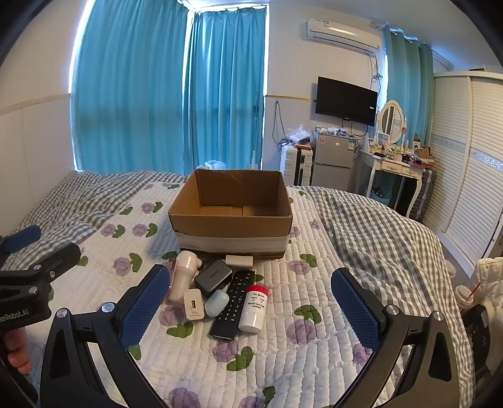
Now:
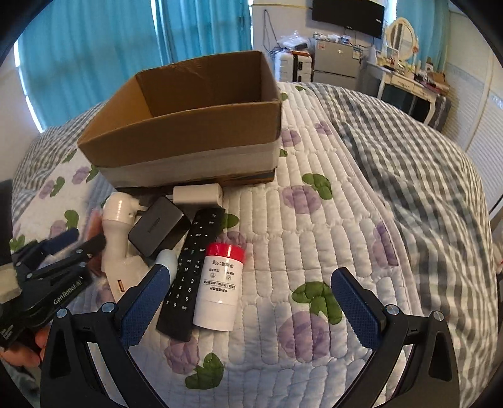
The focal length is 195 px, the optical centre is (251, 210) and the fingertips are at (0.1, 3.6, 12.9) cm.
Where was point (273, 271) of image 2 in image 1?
[284, 302]
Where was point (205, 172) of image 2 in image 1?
[246, 249]
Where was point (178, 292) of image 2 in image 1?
[227, 312]
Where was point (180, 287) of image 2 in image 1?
[229, 309]
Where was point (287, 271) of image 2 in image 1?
[291, 301]
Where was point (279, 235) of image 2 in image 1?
[287, 284]
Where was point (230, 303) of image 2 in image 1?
[261, 315]
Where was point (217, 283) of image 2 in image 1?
[256, 303]
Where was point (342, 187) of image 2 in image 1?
[323, 260]
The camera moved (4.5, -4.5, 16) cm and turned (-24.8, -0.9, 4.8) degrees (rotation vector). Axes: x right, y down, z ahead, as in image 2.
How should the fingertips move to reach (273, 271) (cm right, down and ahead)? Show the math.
Match in image 1: (284, 302)
Lens distortion: too large to triangulate
Estimated depth ≈ 16.7 cm
Right of the camera ≈ 2.0 cm
Down from the camera ≈ 5.5 cm
From the fingertips = (right, down, depth) - fingertips = (2.0, 5.5, 16.7) - (0.1, 3.6, 12.9) = (1.9, 1.9, 3.8) cm
If I closed now, would that point be between the fingertips? no
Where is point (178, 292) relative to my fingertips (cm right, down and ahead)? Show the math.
Match in image 1: (227, 312)
Lens distortion: too large to triangulate
Estimated depth ≈ 16.5 cm
Right of the camera ≈ -7.0 cm
Down from the camera ≈ 7.8 cm
From the fingertips = (right, down, depth) - fingertips = (-7.0, 7.8, 16.5) - (0.1, 3.6, 12.9) = (-7.1, 4.2, 3.6) cm
If I closed now, would that point be between the fingertips? no
